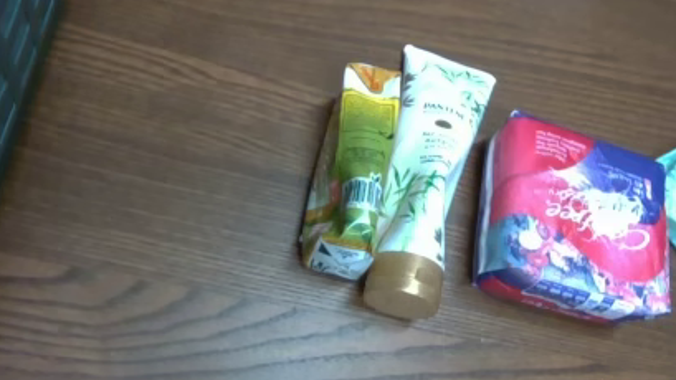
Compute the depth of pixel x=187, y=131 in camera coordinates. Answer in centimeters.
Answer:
approximately 37.3 centimeters
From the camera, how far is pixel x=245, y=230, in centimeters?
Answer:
approximately 35.5 centimeters
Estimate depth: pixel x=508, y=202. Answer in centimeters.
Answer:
approximately 34.5 centimeters
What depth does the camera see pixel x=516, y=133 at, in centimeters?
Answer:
approximately 37.2 centimeters
